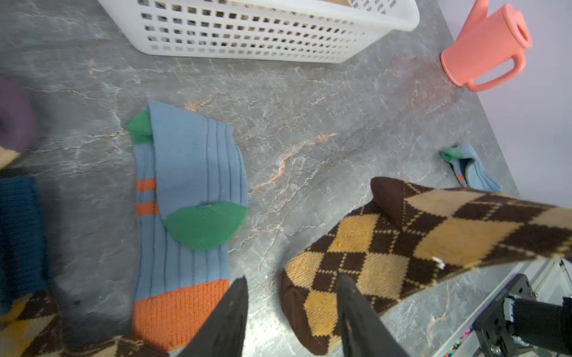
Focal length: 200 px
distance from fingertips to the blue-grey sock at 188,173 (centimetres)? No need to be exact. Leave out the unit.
14

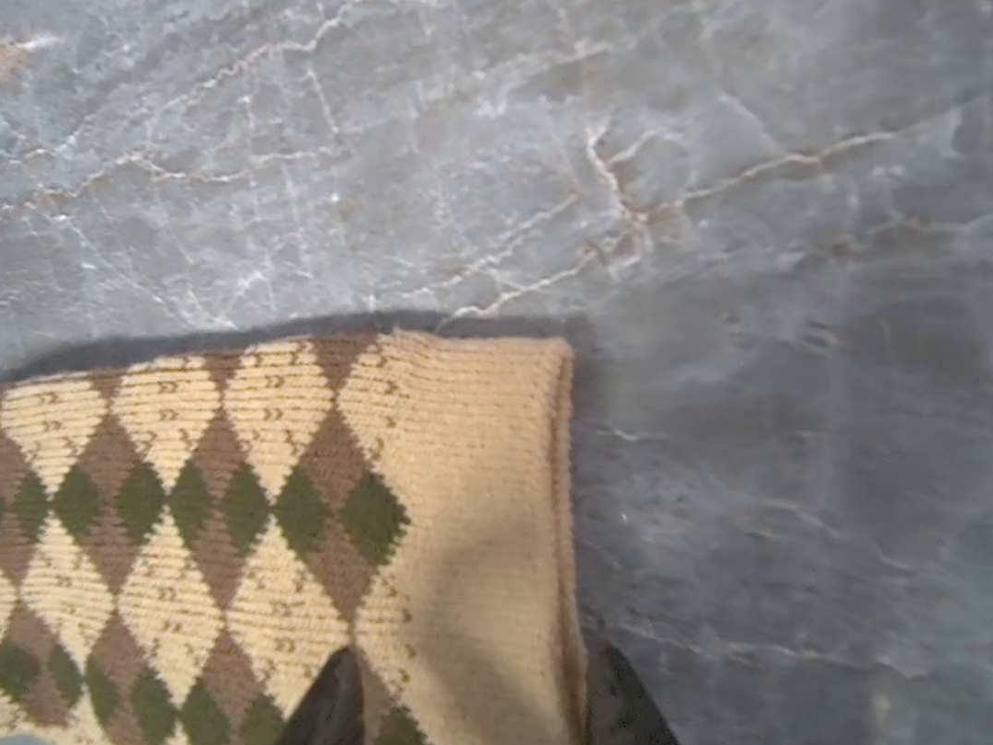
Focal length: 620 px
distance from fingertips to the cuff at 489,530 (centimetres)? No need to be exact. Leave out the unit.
2

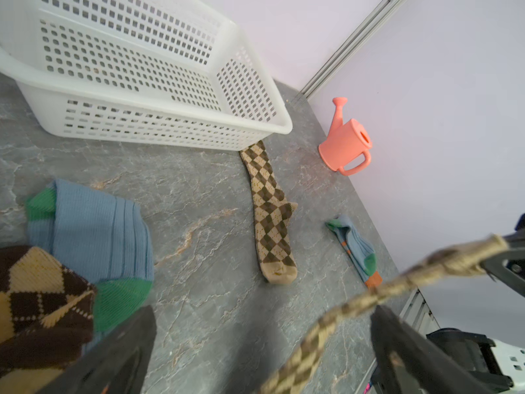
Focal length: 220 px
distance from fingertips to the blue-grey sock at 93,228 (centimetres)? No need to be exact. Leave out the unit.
19

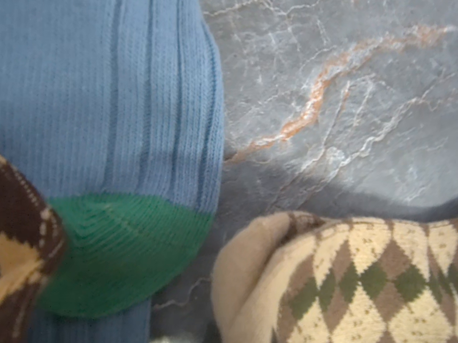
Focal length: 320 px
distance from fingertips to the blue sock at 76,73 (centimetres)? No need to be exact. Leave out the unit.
9

